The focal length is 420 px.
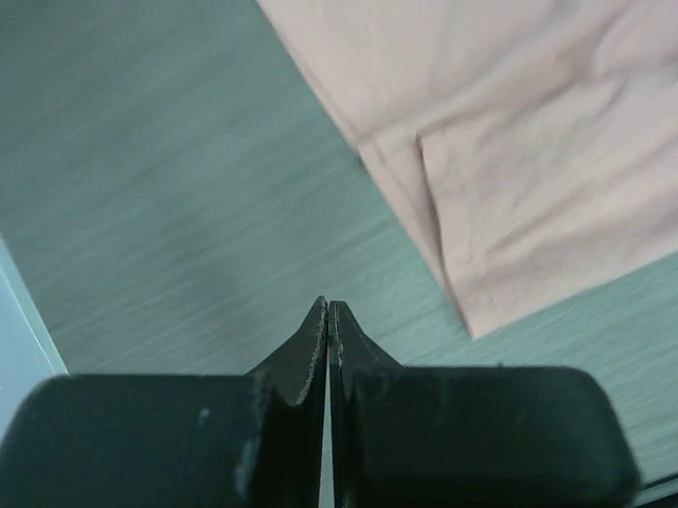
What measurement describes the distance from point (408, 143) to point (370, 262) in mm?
85

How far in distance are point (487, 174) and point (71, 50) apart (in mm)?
326

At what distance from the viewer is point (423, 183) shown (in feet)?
0.909

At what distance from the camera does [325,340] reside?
105 mm

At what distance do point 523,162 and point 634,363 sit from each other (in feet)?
0.488

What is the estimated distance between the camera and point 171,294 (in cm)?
31.7

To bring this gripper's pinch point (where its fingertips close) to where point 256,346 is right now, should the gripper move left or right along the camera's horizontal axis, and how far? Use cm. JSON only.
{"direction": "left", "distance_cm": 5.8}

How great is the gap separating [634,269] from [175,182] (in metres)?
0.315

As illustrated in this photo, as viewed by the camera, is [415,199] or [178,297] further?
[178,297]

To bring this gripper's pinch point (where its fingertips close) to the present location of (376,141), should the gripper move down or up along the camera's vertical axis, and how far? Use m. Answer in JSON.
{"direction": "up", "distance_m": 0.097}

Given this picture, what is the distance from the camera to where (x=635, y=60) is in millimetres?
252

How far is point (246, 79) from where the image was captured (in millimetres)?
298

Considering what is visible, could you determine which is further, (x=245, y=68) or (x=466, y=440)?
(x=245, y=68)

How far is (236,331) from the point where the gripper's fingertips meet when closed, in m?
0.180

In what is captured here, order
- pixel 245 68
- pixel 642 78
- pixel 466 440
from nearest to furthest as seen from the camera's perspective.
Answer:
pixel 466 440 → pixel 642 78 → pixel 245 68

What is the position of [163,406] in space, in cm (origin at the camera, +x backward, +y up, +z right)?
(-3.2, -1.2, -1.4)

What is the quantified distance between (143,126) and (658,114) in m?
0.343

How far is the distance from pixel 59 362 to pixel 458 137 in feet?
1.163

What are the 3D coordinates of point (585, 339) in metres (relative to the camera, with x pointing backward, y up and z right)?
(-0.269, -0.054, 0.160)

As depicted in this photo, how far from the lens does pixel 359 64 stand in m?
0.282

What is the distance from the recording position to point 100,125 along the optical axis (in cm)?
31.9

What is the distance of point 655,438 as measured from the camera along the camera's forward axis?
26.5 centimetres

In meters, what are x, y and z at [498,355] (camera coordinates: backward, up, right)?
(-0.279, -0.066, 0.107)

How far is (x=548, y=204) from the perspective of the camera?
25.3 cm

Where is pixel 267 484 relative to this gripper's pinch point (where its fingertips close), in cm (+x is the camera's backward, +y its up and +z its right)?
(11.1, -0.3, -0.3)

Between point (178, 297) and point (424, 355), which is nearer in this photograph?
point (424, 355)

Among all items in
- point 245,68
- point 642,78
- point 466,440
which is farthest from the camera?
point 245,68
